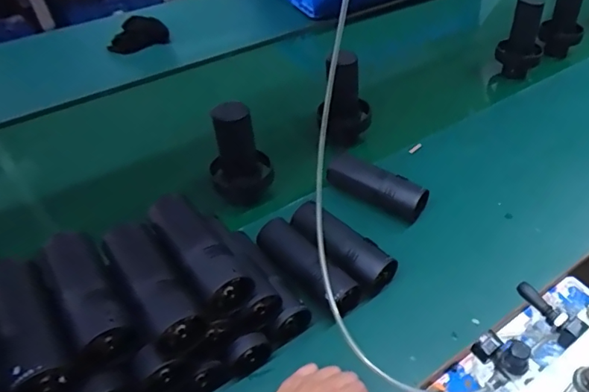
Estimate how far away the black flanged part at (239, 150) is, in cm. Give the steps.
Endpoints: (215, 107), (254, 204)
True size ≈ 15.7 cm
Apparent size = √((254 - 215)² + (204 - 107)²) = 105 px
Focal length ≈ 480 px
Depth = focal length × true size / apparent size = 480 × 15.7 / 105 = 71.8 cm
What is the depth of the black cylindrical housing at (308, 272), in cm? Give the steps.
Endpoints: (262, 227), (354, 307)
True size ≈ 16.6 cm
Apparent size = √((354 - 262)² + (307 - 227)²) = 122 px
Depth = focal length × true size / apparent size = 480 × 16.6 / 122 = 65.3 cm
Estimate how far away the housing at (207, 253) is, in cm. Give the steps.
Endpoints: (163, 196), (239, 306)
True size ≈ 15.1 cm
Apparent size = √((239 - 163)² + (306 - 196)²) = 134 px
Depth = focal length × true size / apparent size = 480 × 15.1 / 134 = 54.1 cm
